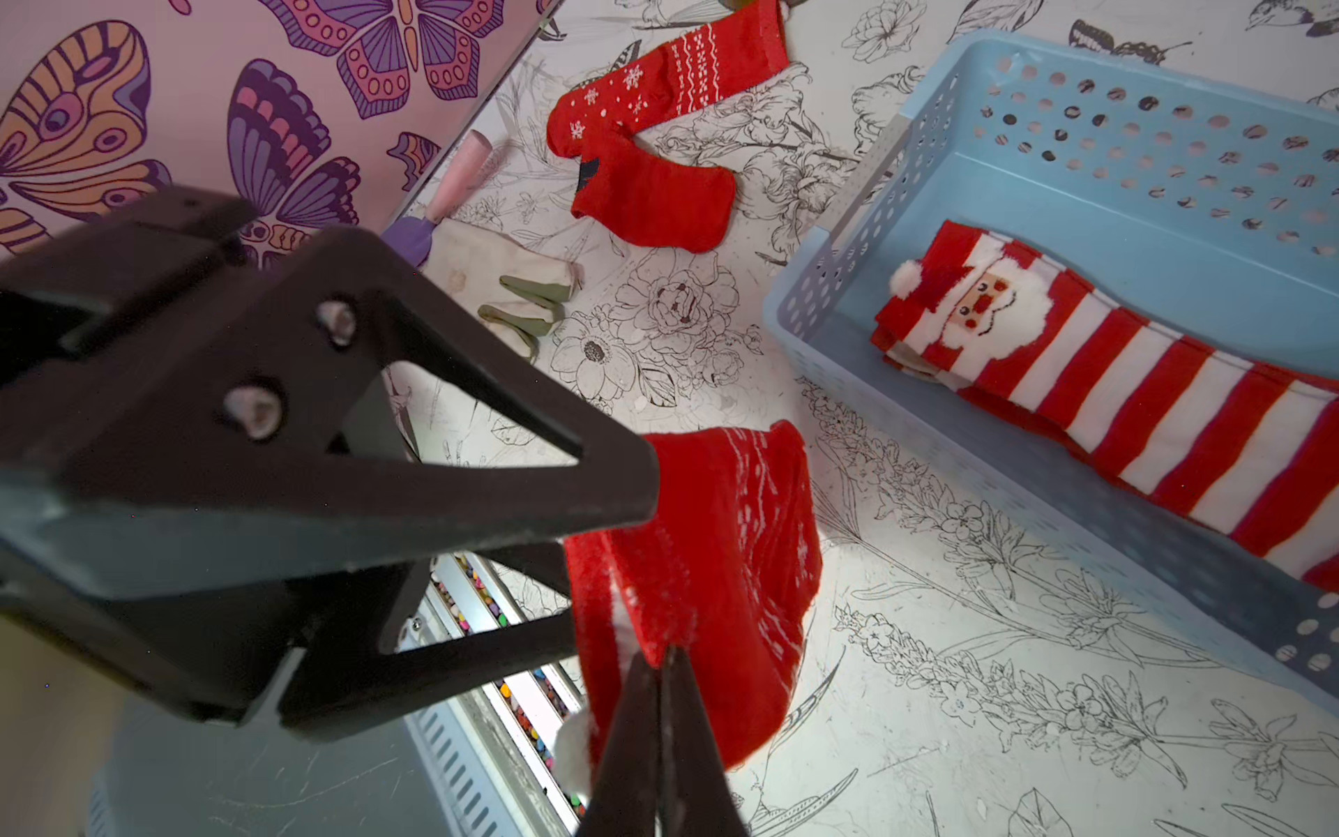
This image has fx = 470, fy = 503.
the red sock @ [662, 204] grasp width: 0.08 metres.
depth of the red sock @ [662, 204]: 0.42 metres.
